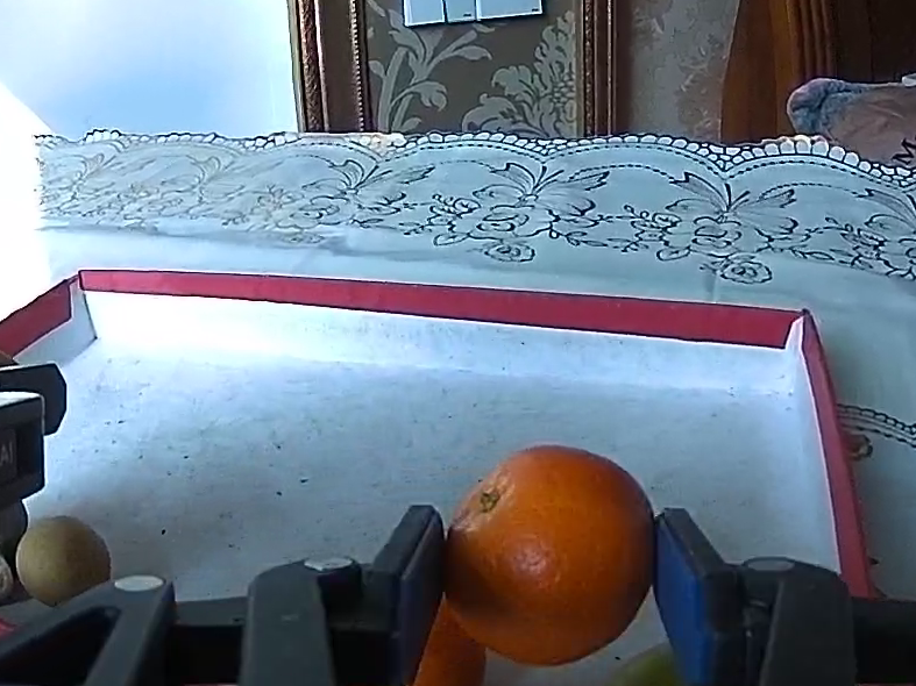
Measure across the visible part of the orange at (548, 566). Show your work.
True size ~ 3.6 cm
Opposite edges: (548, 445), (548, 664)
Size in the image = 664 - 445 = 219 px
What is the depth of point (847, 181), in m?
0.540
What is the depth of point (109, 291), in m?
0.347
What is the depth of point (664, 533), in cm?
12.8
